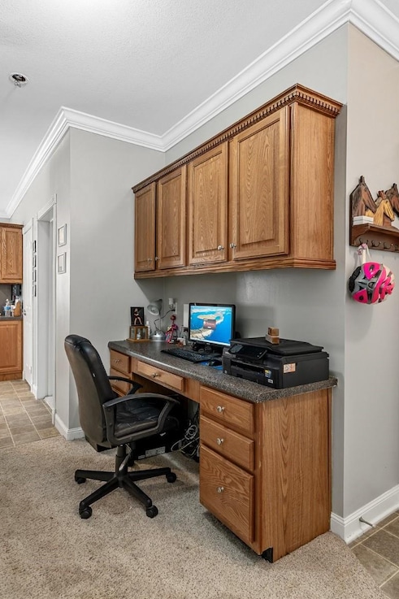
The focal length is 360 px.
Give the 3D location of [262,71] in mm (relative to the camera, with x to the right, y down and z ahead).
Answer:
(405, -1490, 2365)

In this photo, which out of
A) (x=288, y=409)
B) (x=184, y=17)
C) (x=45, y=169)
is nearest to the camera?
(x=288, y=409)

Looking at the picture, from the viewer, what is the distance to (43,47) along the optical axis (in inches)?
88.1

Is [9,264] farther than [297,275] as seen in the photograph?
Yes

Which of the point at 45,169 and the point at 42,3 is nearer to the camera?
the point at 42,3

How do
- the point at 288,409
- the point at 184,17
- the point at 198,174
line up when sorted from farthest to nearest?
the point at 198,174
the point at 184,17
the point at 288,409

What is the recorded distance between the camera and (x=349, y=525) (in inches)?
74.0

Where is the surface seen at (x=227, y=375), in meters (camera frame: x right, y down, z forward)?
(0.15, 0.41, 1.93)

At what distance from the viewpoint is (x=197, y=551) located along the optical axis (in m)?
1.74

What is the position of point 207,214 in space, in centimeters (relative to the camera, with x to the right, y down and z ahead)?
(5, -57, 242)

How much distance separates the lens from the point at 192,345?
287 cm

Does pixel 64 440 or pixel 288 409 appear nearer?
pixel 288 409

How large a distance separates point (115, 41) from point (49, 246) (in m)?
2.49

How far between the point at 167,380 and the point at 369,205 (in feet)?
5.03

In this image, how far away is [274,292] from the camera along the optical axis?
227 centimetres

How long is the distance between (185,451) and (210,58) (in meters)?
2.85

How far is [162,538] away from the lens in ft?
5.99

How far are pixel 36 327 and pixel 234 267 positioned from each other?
2.98m

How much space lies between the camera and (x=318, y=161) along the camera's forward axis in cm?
185

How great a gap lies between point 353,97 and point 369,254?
0.82 m

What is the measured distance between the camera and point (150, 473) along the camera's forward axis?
2.30 metres

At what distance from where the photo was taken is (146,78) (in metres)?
2.58

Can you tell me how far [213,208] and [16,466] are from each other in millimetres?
2367
